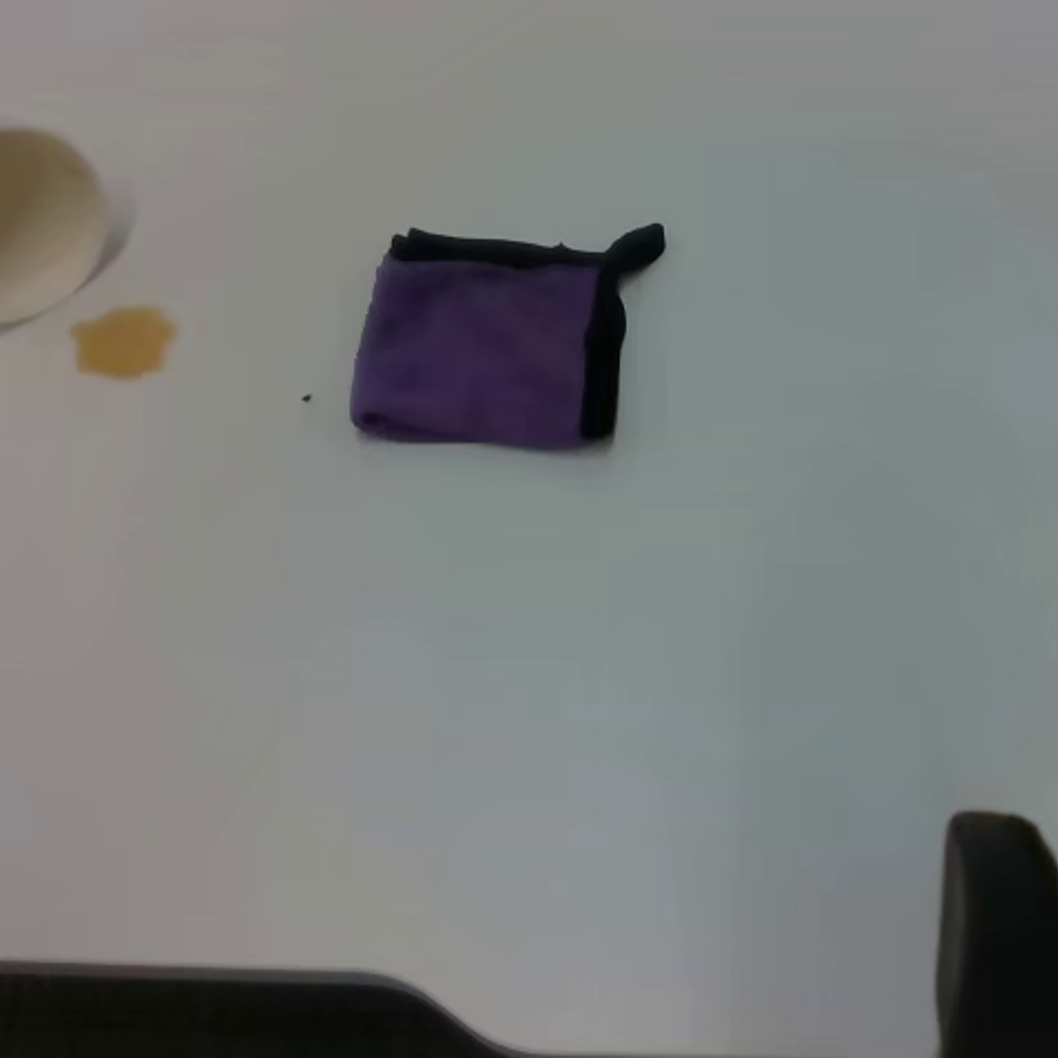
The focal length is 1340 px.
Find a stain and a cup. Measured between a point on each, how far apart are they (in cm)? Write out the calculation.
Stain: pixel (122, 341), depth ~ 59.7 cm
Cup: pixel (40, 229), depth ~ 62.0 cm
Offset across the image ~ 7.2 cm
Depth offset = 62.0 - 59.7 = 2.3 cm
Total distance = sqrt(offset across the image**2 + depth offset**2) = sqrt(7.2**2 + 2.3**2) = 7.6 cm
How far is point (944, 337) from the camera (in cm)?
60.6
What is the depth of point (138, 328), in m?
0.601
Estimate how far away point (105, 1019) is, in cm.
46.0
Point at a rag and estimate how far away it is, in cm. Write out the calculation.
Pixel: (492, 350)
Opposite edges: (366, 322), (622, 339)
Size in pixels = sqrt((622 - 366)**2 + (339 - 322)**2) = 257 px
True size ~ 11.2 cm
Distance from the camera = focal length * true size / size in pixels = 1340 * 11.2 / 257 = 58.4 cm
